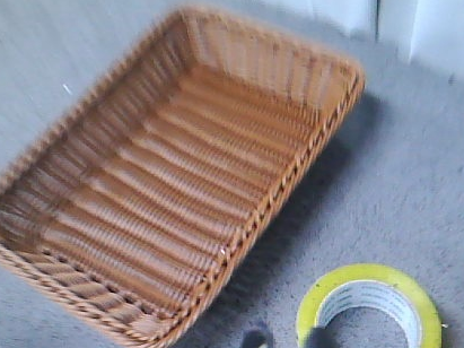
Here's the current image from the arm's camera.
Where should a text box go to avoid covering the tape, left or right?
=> Left
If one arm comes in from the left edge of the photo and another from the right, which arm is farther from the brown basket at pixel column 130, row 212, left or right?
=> Right
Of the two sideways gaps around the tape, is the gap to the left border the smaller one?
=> No
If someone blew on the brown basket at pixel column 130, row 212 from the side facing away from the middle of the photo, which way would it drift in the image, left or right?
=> Right
